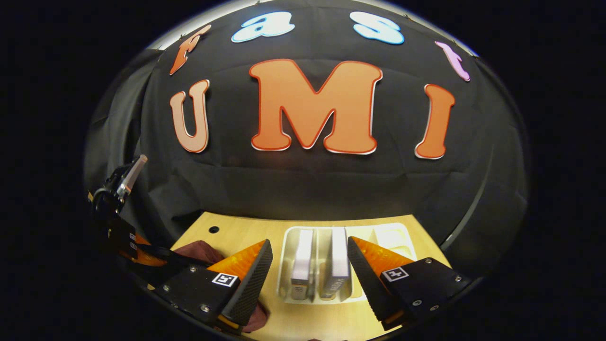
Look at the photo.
Input: What is the depth value of point (427, 132) in mm?
Output: Estimated at 343 mm.
Input: What is the depth value of the schoolbag seen at (199, 251) in mm?
Output: Estimated at 327 mm.
Input: What is the depth value of point (180, 142) in mm?
Output: Estimated at 454 mm.
